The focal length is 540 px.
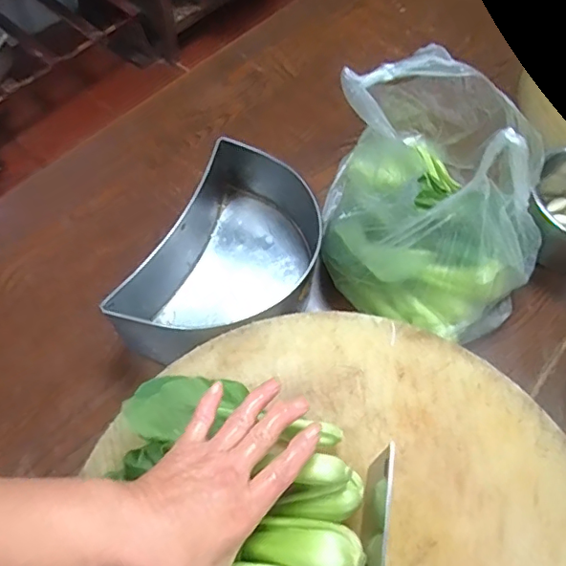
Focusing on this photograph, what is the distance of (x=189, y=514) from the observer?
311 millimetres

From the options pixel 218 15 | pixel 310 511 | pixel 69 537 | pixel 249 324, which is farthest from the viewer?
pixel 218 15

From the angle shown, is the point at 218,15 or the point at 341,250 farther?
the point at 218,15

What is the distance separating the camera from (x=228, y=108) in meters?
0.724

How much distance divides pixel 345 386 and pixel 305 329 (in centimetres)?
6.0

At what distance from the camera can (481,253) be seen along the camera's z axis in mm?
477

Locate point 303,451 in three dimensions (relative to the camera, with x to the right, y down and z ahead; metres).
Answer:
(0.014, 0.111, 0.356)

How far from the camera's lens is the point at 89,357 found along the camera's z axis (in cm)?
54.3

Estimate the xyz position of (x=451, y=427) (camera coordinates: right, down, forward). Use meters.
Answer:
(0.135, 0.116, 0.433)

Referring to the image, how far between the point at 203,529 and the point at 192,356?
17.1 cm

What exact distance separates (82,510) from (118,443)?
0.441 feet

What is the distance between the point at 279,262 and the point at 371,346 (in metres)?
0.171

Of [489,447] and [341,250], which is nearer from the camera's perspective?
[489,447]

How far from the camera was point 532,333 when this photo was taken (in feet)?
1.854

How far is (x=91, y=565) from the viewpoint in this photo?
0.917 feet

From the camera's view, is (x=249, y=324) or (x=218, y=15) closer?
(x=249, y=324)

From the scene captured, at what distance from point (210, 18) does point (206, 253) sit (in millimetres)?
1486

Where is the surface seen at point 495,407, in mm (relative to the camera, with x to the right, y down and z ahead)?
(173, 101, 440)

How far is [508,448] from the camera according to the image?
0.424 m

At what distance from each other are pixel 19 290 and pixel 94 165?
17.6 cm

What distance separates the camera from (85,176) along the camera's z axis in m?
0.656

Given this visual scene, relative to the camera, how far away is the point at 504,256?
1.584 feet

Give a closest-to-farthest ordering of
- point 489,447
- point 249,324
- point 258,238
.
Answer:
point 489,447
point 249,324
point 258,238
